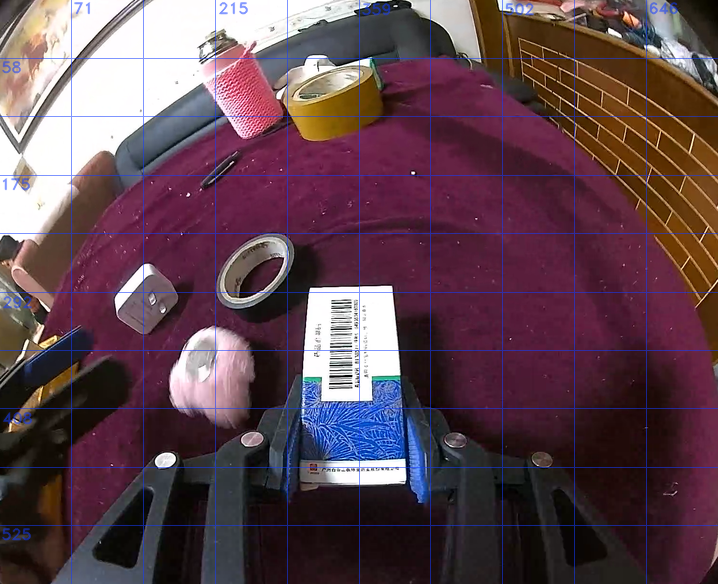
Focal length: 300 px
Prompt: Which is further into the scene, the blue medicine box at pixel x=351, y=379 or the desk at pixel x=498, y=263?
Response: the desk

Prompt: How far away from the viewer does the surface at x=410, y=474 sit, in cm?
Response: 7.8 cm

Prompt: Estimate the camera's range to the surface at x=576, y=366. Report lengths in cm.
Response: 10.4 cm

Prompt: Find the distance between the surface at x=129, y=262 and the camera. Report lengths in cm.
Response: 29.6 cm

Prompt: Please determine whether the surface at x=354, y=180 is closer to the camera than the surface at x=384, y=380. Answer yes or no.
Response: no

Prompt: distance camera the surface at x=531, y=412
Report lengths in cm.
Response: 10.2 cm

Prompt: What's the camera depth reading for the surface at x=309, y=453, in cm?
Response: 8.3 cm

